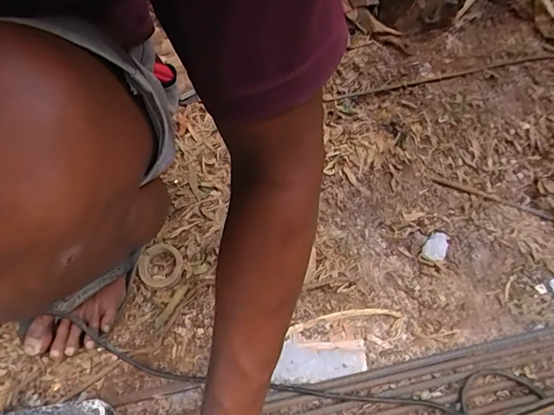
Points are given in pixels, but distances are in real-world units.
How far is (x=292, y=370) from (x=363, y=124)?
16.71 inches

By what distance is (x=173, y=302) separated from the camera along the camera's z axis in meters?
0.570

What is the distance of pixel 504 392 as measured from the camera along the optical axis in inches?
20.98

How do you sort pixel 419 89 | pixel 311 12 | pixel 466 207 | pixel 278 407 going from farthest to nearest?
pixel 419 89 → pixel 466 207 → pixel 278 407 → pixel 311 12

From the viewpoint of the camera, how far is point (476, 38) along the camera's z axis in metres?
0.833

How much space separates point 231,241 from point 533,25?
854 mm

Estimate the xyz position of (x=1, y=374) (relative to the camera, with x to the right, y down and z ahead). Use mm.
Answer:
(-358, 217, 510)

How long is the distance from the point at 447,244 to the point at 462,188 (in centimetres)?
11.2

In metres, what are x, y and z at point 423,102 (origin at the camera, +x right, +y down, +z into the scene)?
(0.255, -0.184, 0.751)

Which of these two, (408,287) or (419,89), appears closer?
(408,287)

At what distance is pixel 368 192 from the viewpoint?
2.244 feet

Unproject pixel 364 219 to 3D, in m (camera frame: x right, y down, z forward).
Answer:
(0.134, 0.019, 0.659)

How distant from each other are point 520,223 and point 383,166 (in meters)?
0.225

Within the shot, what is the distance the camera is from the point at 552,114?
2.529 feet

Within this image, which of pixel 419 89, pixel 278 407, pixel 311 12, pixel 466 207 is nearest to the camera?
pixel 311 12

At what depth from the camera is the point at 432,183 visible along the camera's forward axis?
2.288 ft

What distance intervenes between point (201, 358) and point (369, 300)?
9.58 inches

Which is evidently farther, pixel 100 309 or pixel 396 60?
pixel 396 60

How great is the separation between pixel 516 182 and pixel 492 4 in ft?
1.206

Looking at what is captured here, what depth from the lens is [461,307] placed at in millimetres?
593

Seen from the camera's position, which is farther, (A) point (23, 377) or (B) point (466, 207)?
(B) point (466, 207)

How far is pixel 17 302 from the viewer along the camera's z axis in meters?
0.173

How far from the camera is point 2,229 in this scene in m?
0.147
